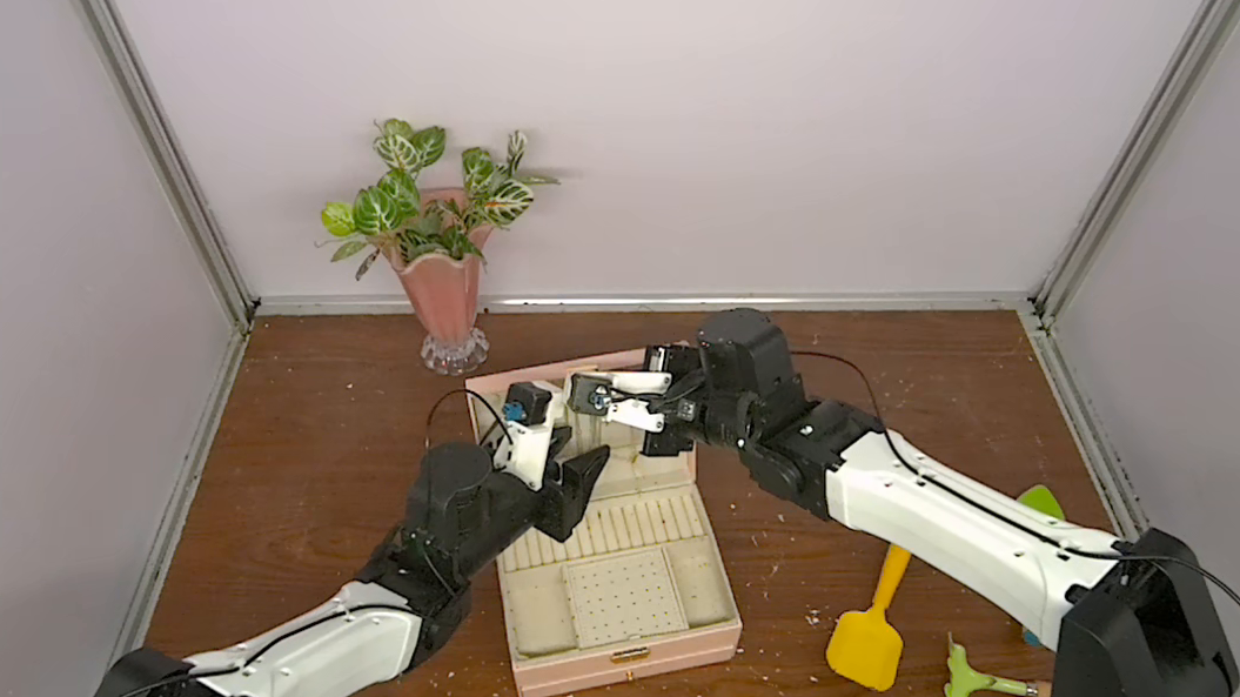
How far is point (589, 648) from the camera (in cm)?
83.2
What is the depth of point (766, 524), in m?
1.002
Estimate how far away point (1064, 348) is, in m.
1.246
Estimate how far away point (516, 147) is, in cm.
99.0
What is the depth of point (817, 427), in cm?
63.7
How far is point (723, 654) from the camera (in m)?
0.877
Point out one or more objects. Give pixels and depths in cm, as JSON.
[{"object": "green toy rake", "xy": [957, 695], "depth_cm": 86.5}, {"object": "potted plant pink vase", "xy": [435, 239], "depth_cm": 103.4}]
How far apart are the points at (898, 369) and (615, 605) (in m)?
0.554
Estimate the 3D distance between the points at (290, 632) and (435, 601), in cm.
13.4
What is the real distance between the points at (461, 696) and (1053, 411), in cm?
83.0
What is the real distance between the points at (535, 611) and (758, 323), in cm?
41.6
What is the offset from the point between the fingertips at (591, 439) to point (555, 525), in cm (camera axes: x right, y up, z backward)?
-3.3, -7.4, 7.1
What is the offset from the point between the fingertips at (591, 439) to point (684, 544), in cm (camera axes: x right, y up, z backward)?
9.9, -11.8, -6.7
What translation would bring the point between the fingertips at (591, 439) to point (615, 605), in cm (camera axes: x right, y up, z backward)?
2.4, -17.0, -2.0
